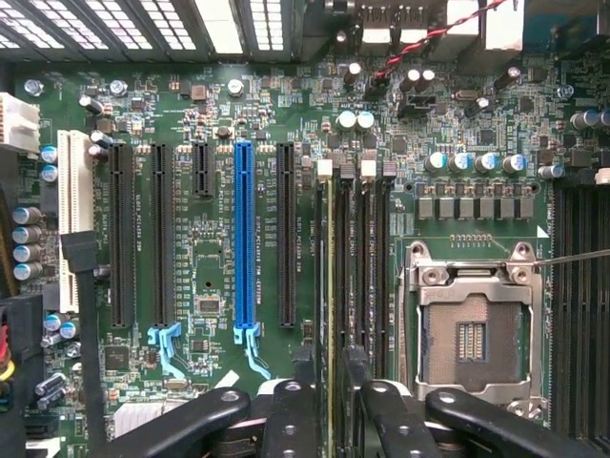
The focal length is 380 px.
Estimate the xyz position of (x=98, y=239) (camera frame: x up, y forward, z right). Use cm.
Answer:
(-0.3, 19.0, -10.5)

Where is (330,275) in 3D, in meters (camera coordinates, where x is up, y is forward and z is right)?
(-0.021, 0.189, 0.013)

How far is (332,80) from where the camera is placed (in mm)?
192

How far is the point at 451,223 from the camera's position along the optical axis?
0.20 meters

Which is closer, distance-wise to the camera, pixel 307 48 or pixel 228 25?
pixel 228 25

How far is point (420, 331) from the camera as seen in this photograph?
0.631 ft

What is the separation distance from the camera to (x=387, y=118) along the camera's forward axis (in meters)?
0.19

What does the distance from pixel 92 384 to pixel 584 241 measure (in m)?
0.26

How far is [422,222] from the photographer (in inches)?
7.67

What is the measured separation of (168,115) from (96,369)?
5.20 inches

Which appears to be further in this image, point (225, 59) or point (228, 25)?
point (225, 59)

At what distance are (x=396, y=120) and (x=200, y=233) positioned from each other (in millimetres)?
116

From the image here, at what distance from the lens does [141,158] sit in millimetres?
190

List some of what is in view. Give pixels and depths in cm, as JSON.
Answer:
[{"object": "bare metal processor socket", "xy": [472, 338], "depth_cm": 19.4}, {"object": "ram", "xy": [331, 268], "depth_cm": 18.9}, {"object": "motherboard", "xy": [211, 287], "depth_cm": 19.3}]

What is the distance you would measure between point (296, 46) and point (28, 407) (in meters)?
0.22

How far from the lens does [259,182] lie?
0.629ft

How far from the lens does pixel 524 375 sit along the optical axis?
0.20 meters
